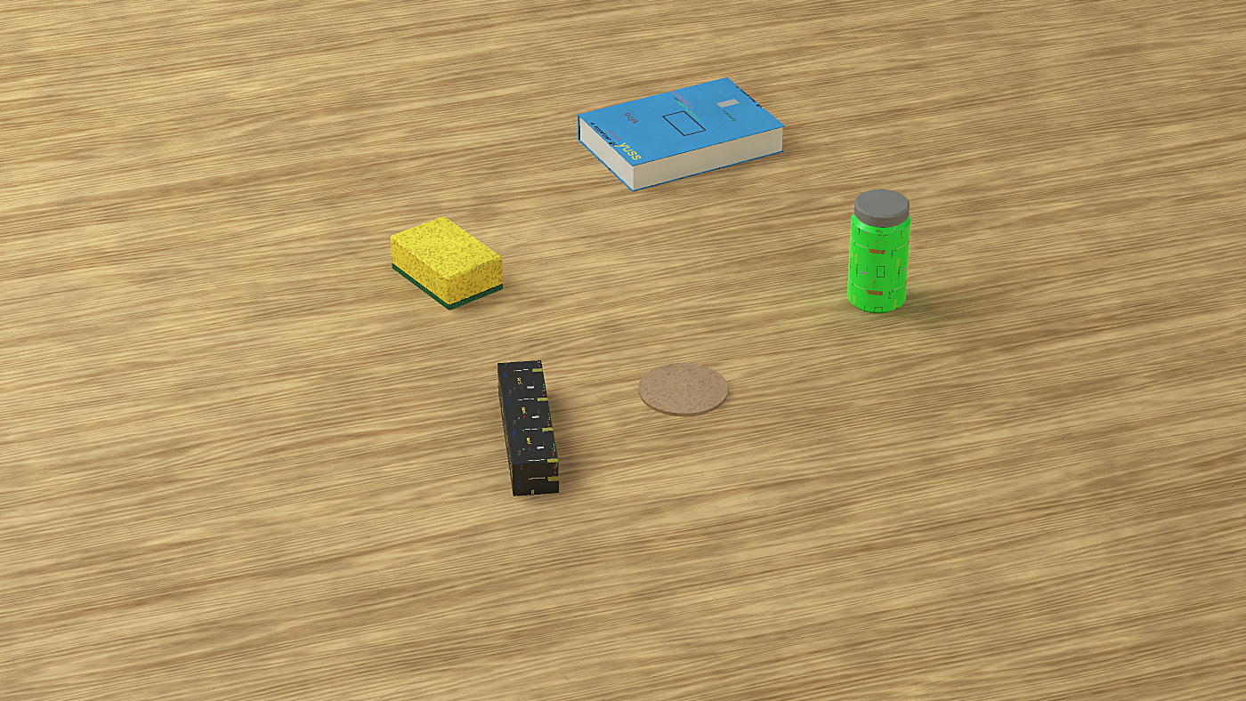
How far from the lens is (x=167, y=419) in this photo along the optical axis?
2.784 meters

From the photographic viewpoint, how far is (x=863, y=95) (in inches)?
131.83

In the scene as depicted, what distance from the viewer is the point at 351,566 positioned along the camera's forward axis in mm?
2586

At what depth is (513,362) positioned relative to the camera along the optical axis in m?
2.801

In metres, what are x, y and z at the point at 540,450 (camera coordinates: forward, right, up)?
(2.674, -0.079, -0.096)

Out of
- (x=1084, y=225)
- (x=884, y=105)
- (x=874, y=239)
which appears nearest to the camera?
(x=874, y=239)

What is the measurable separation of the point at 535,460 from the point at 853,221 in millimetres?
469

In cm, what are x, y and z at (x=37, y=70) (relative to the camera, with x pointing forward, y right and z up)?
(340.2, -71.1, 34.0)

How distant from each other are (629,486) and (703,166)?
61.1 cm

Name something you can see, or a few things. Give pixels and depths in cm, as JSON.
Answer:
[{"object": "box", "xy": [528, 428], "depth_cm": 270.5}, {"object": "sponge", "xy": [447, 262], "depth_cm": 295.3}]

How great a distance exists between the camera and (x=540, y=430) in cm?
270.3

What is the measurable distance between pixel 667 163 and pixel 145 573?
86.9 centimetres

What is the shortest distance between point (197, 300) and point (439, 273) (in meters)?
0.261

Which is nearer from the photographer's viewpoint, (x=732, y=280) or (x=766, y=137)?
(x=732, y=280)

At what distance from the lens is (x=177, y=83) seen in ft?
11.073

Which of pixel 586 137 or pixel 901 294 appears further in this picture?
pixel 586 137

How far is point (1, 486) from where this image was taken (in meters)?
2.691

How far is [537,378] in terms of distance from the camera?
9.110 ft
